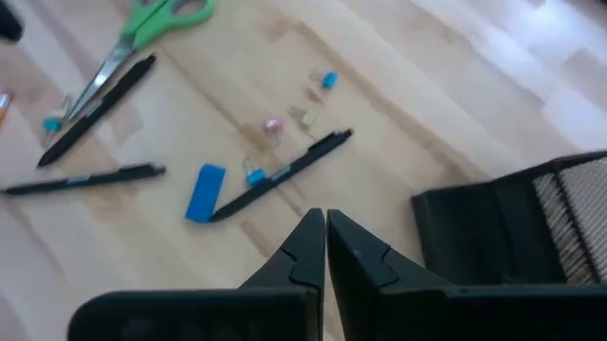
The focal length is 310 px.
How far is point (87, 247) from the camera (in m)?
0.259
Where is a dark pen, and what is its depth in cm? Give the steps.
Location: (142, 66)
Opposite edges: (41, 167), (154, 56)
Apparent size = √((154 - 41)² + (167 - 56)²) = 158 px
Actual size ≈ 14.3 cm
Depth = focal length × actual size / apparent size = 310 × 14.3 / 158 = 28.1 cm
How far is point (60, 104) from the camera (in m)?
0.295
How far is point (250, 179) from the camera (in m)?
0.264
